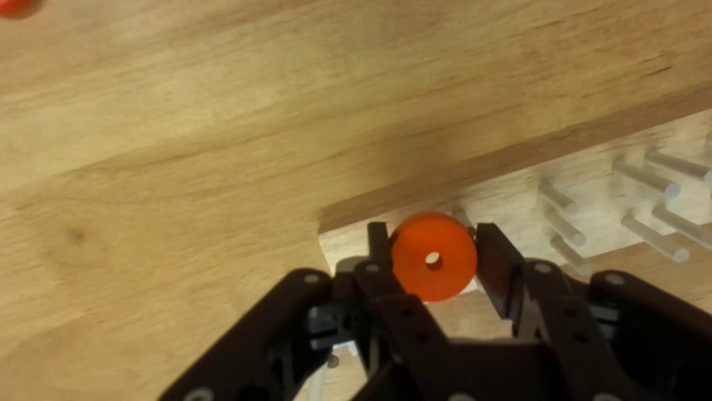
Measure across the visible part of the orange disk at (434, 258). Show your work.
Actual size ~ 3.5 cm
Endpoints: (430, 213), (438, 300)
Size in pixels = sqrt((438 - 430)**2 + (300 - 213)**2) = 87 px
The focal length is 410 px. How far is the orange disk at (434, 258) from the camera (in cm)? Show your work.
Distance from the camera = focal length * actual size / size in pixels = 410 * 3.5 / 87 = 16.5 cm
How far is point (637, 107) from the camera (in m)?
0.186
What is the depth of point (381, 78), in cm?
18.4
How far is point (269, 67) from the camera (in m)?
0.183
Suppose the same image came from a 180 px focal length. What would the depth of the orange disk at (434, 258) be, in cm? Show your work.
Distance from the camera = focal length * actual size / size in pixels = 180 * 3.5 / 87 = 7.2 cm
